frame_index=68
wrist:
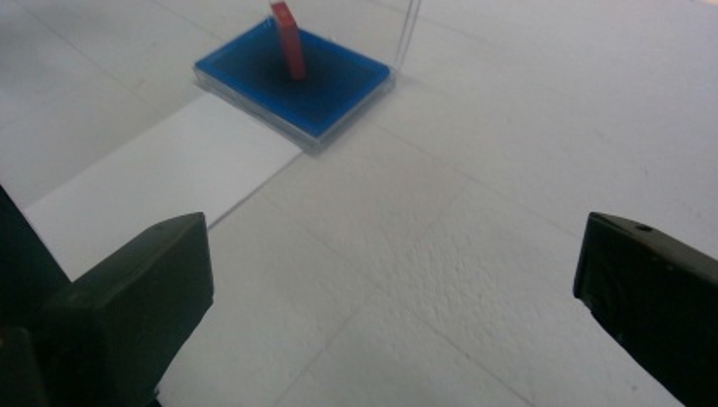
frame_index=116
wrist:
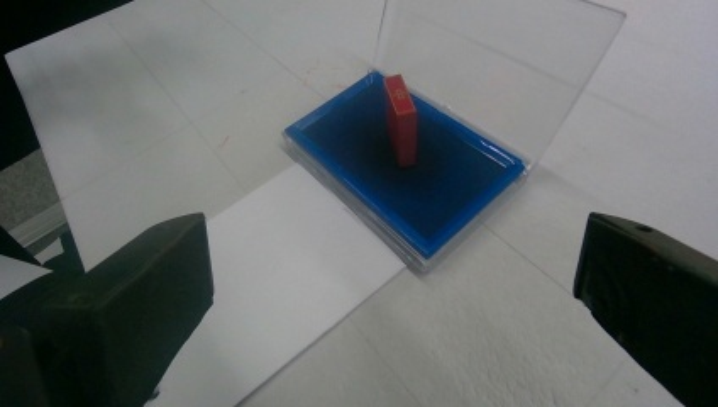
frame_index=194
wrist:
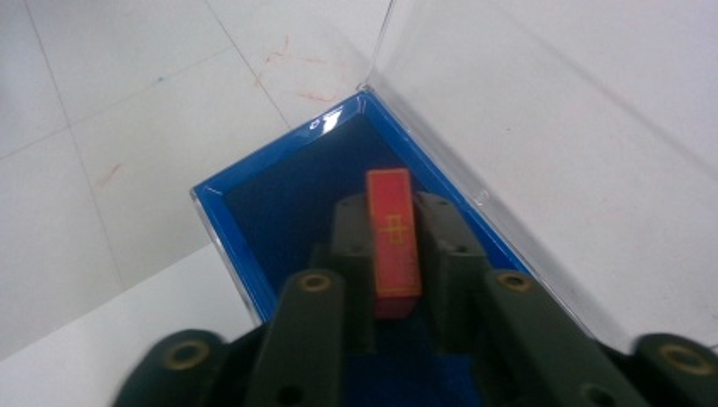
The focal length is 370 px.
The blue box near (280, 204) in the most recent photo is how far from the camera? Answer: Roughly 5.4 inches from the viewpoint.
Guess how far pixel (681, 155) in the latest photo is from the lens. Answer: It's about 6.0 inches away.
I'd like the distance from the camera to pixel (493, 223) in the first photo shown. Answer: I'd estimate 8.3 inches.
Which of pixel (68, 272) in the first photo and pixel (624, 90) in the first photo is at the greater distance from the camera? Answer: Pixel (624, 90) in the first photo is deeper.
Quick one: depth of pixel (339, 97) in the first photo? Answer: 10.1 inches from the camera.
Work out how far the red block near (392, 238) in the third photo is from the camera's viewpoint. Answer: Depth: 3.5 inches.
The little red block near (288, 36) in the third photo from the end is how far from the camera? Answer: Estimated at 9.5 inches.
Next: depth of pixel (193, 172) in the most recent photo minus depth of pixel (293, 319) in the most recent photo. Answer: by 4.1 inches
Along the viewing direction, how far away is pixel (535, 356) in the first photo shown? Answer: I'd say 6.7 inches.
